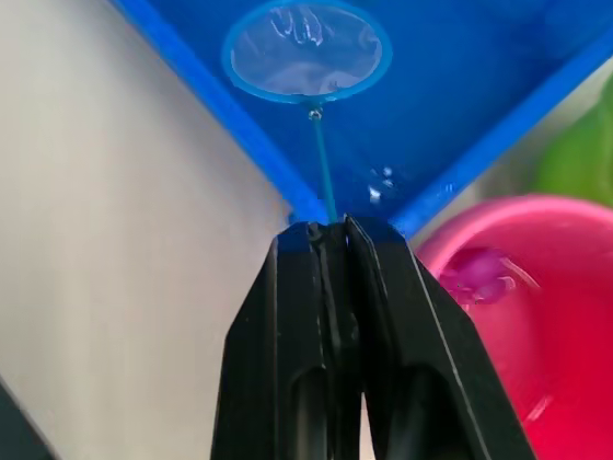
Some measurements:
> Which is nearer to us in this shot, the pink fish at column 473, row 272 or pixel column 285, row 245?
pixel column 285, row 245
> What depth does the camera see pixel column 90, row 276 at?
21.2 cm
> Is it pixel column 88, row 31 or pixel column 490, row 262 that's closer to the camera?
pixel column 490, row 262
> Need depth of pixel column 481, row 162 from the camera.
17.5 cm
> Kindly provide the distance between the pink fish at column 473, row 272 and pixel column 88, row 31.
24.4 cm
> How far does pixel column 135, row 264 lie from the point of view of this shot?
21.6 cm
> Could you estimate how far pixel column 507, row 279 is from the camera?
20.6 cm
